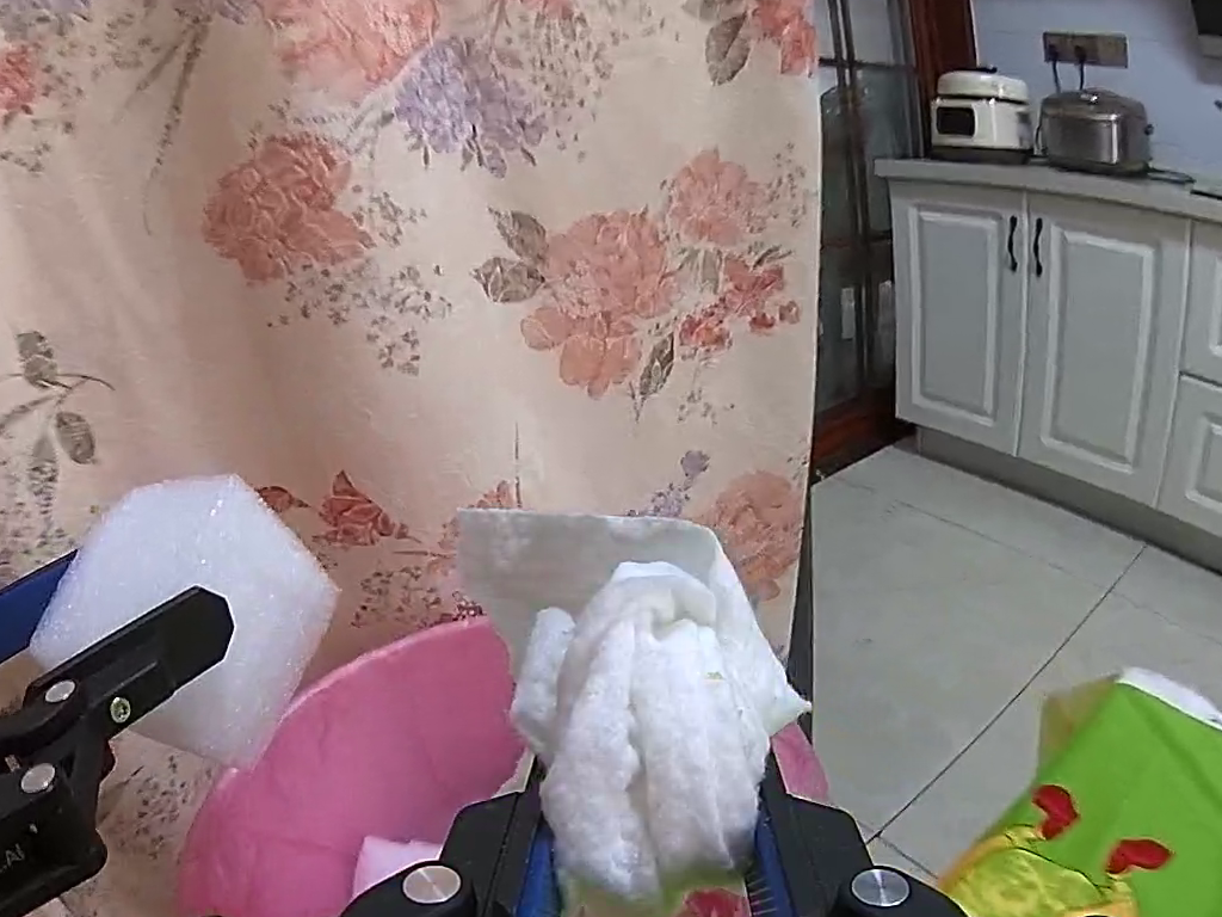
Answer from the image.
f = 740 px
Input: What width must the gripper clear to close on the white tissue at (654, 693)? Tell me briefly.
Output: The physical width of the white tissue at (654, 693) comes out to 4.2 cm.
